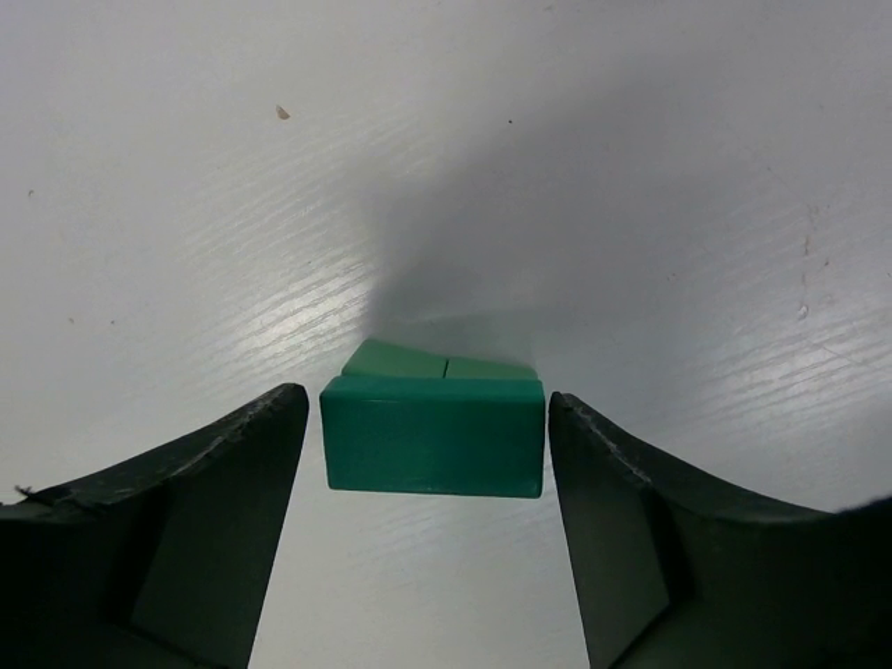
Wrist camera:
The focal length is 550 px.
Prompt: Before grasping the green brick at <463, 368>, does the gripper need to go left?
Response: No

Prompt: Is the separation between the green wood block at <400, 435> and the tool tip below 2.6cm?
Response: Yes

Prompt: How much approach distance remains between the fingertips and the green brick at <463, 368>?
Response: 2.5cm more.

